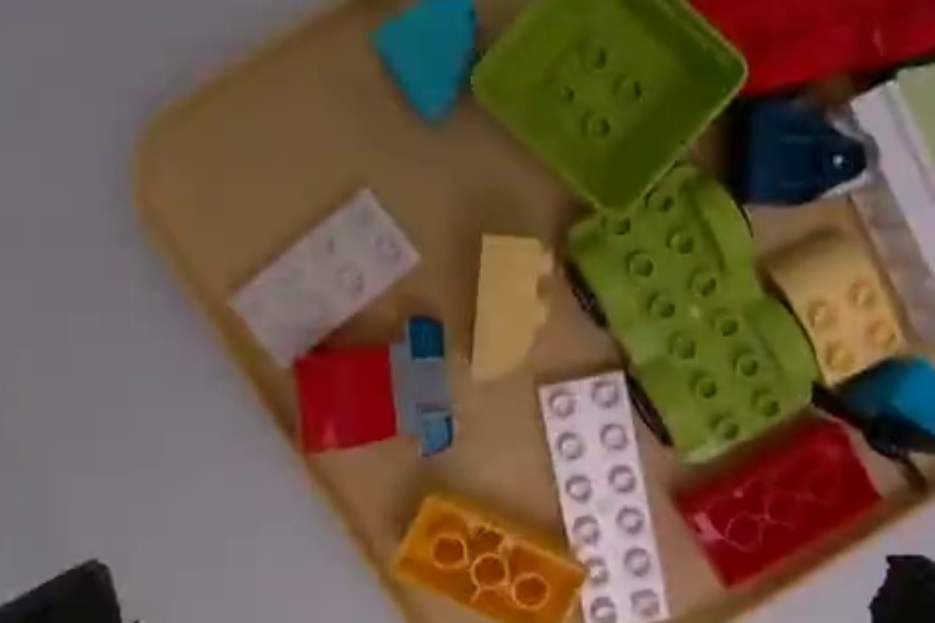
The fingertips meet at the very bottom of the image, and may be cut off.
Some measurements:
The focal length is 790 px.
Input: how far to the long white brick at (603, 503) from the fingertips
Output: 19.8 centimeters
Input: Is the orange brick at (489, 569) less than 10 centimeters from where the fingers end? (yes/no)
Output: no
Input: Would the gripper still be short of the green box at (607, 77) after advancing 10 centimeters in the direction it points? (yes/no)
Output: yes
Input: To point the jaws dead-on at the green box at (607, 77), how much should they move horizontally and vertically in the gripper frame?
Output: 3.5 centimeters to the right, then 3.1 centimeters up
